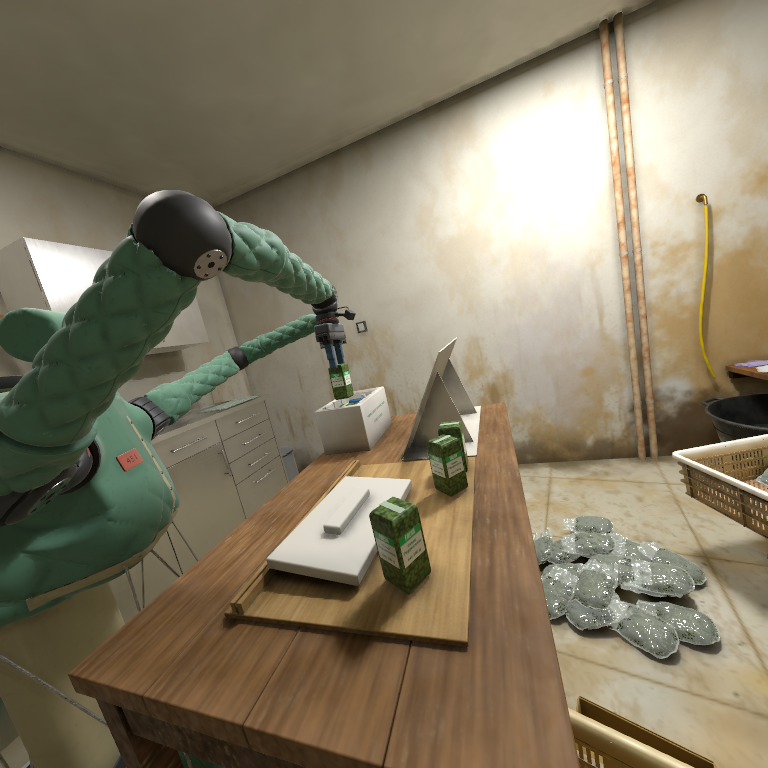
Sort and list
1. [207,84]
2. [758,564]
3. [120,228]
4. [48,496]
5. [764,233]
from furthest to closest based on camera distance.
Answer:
[120,228]
[764,233]
[207,84]
[758,564]
[48,496]

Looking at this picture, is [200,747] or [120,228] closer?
[200,747]

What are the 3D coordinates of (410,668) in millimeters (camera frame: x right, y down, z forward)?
(27, 287, 313)

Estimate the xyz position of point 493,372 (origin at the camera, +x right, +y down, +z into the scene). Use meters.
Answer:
(0.787, -0.083, 2.225)

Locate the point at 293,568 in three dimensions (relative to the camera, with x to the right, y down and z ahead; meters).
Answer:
(-0.132, 0.268, 0.450)

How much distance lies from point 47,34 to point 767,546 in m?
3.418

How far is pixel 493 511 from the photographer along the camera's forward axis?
52.8 centimetres

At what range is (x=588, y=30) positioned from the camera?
65.92 inches

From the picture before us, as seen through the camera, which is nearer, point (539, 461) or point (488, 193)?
point (488, 193)

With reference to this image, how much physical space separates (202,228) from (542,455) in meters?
2.415

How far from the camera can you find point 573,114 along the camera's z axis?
5.842ft

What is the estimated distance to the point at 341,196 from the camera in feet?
7.496

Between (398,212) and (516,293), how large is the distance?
3.274 feet

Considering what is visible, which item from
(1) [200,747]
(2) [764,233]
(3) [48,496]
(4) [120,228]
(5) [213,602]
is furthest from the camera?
(4) [120,228]

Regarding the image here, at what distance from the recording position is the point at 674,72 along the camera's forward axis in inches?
63.76

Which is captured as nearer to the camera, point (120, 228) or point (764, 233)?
point (764, 233)

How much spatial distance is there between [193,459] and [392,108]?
2409mm

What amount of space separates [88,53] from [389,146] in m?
1.530

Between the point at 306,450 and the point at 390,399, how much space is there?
993mm

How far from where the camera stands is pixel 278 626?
1.298 ft

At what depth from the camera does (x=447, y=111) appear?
6.450ft

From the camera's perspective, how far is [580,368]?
6.725ft

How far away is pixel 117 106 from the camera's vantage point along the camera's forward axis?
1510 mm
